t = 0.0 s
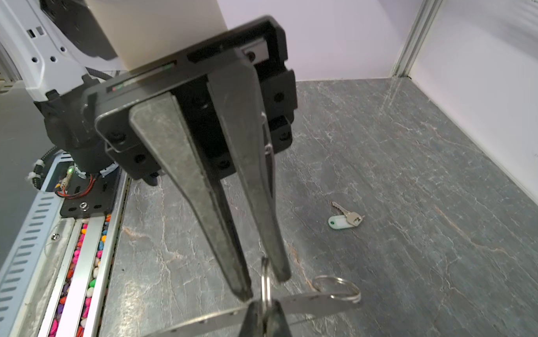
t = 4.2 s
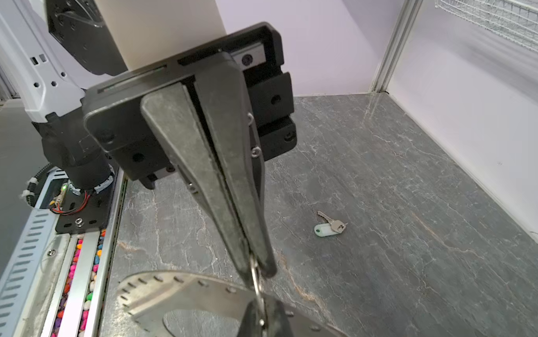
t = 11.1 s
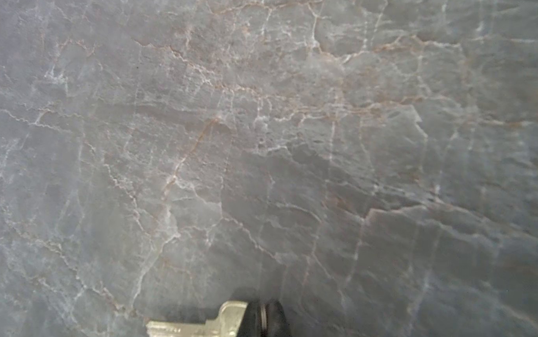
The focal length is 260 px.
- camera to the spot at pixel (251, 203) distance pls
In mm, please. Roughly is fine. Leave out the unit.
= 110
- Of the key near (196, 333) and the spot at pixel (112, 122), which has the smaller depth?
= key near (196, 333)
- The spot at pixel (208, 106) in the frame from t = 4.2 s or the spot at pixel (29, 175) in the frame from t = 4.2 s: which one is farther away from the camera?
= spot at pixel (29, 175) in the frame from t = 4.2 s
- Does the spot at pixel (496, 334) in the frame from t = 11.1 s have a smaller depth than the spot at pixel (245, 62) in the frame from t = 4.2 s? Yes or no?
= Yes
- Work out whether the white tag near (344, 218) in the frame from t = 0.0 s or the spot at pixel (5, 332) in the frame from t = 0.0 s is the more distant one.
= white tag near (344, 218) in the frame from t = 0.0 s
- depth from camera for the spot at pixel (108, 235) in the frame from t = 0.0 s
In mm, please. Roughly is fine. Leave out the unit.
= 377
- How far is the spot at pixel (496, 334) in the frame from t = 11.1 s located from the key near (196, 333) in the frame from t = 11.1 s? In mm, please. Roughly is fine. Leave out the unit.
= 101
